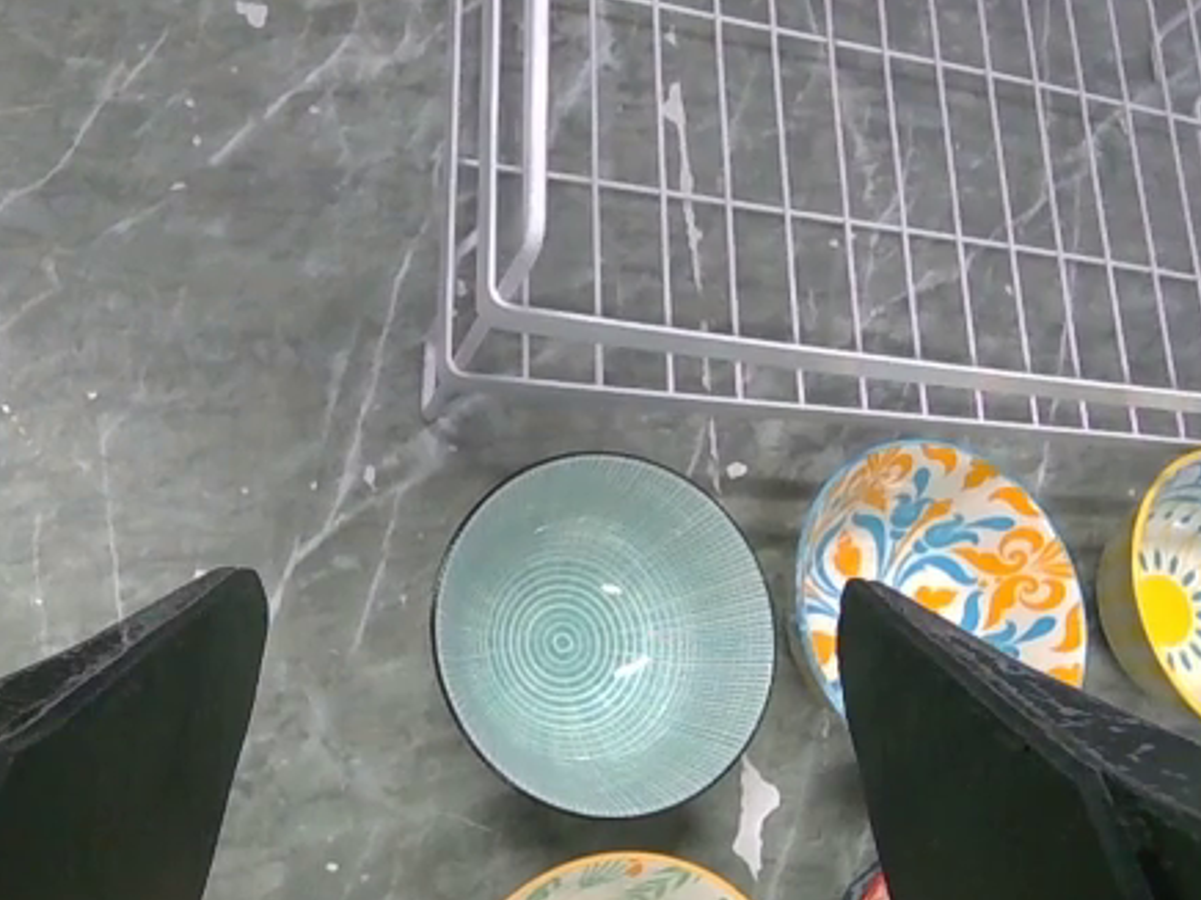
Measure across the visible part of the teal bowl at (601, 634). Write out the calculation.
Actual size ~ 11.2 cm
Opposite edges: (585, 456), (621, 817)
Apparent size = sqrt((621 - 585)**2 + (817 - 456)**2) = 363 px
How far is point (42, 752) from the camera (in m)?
0.091
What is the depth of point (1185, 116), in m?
0.579
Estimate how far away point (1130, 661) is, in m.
0.433
